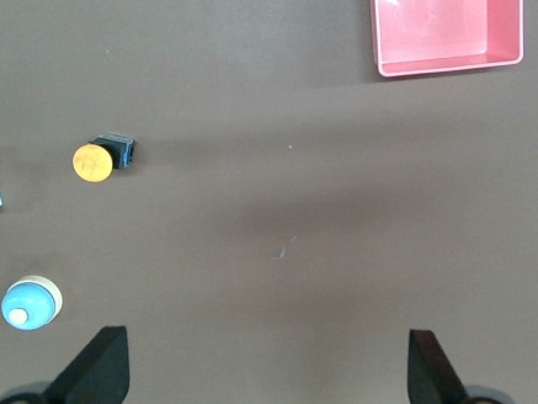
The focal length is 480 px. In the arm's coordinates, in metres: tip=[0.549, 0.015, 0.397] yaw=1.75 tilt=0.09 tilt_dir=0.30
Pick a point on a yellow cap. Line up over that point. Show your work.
Yellow cap: pixel (92, 160)
Spot straight below the gripper: (288, 148)
Gap right in the image ~ -0.195 m
Gap up in the image ~ 0.004 m
Image right, in the arm's axes = (cos(yaw), sin(yaw)) = (cos(1.75), sin(1.75)) = (-0.178, 0.984)
Image up, in the arm's axes = (-sin(yaw), cos(yaw)) = (-0.984, -0.178)
Move = gap right * image right + gap up * image up = -0.195 * (-0.178, 0.984) + 0.004 * (-0.984, -0.178) = (0.031, -0.193) m
Target = tip + move = (0.549, 0.015) + (0.031, -0.193) = (0.580, -0.178) m
Distance to move = sqrt(0.031**2 + (-0.193)**2) = 0.195 m
Lined up before moving (within 0.02 m)? 0.195 >= 0.02, so no
